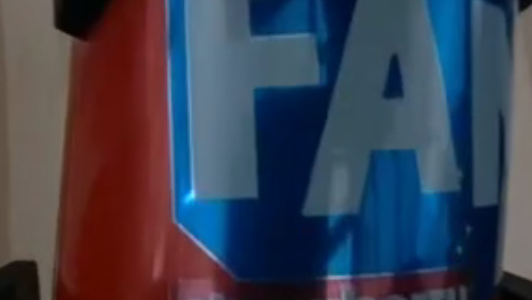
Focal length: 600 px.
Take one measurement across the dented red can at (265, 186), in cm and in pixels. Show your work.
Physical size ≈ 5.3 cm
Edges: (66, 175), (503, 200)
Size in pixels = sqrt((503 - 66)^2 + (200 - 175)^2) = 438 px
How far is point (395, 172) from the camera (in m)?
0.065
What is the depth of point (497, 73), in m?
0.072
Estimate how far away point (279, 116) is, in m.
0.064
